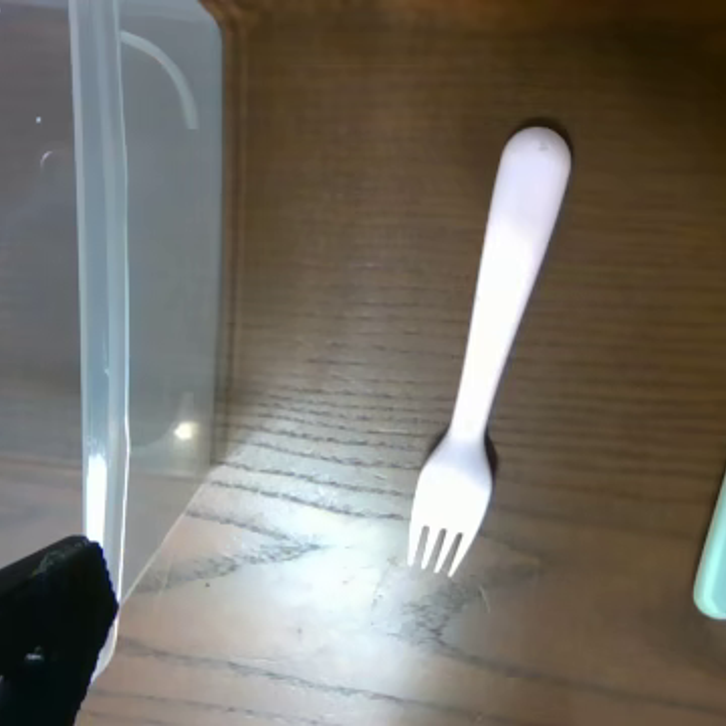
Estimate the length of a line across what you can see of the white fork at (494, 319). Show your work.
Actual span ≈ 15.8 cm
Opposite edges: (433, 571), (542, 128)
Span in the image = √((542 − 433)² + (571 − 128)²) = 456 px
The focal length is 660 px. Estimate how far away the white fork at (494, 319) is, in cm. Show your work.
Distance = focal length × actual span / span in the image = 660 × 15.8 / 456 = 22.9 cm
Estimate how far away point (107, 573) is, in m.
0.096
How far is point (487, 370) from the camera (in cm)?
22.0
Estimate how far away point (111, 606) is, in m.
0.098
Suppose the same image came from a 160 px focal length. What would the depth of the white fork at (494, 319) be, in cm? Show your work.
Distance = focal length × actual span / span in the image = 160 × 15.8 / 456 = 5.5 cm
